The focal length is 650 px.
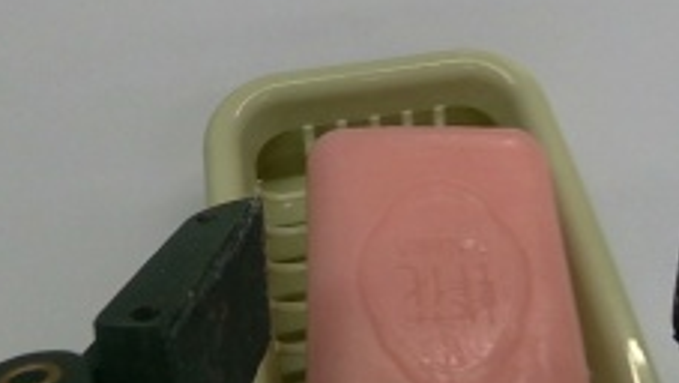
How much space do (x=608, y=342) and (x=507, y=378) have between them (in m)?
0.03

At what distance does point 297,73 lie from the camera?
163mm

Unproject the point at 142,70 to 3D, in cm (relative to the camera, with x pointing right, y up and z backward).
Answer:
(-6.0, 3.7, -20.6)

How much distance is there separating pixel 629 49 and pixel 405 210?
4.89 inches

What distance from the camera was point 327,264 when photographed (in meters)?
0.12

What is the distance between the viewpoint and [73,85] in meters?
0.20

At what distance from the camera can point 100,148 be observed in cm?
19.3

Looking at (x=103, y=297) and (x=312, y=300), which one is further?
(x=103, y=297)

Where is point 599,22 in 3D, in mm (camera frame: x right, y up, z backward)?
(87, 57, -211)

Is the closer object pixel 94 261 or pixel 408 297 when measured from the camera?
pixel 408 297

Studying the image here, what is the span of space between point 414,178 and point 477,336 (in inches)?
1.36

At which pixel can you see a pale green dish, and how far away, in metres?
(246, 127), 0.158 metres

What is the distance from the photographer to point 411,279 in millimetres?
120

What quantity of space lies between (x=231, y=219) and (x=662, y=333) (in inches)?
4.85

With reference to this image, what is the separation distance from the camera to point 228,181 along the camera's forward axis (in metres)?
0.15

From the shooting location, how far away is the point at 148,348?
0.07 metres

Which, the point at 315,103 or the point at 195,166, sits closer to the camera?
the point at 315,103

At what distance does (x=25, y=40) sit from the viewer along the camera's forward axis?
21.3 cm
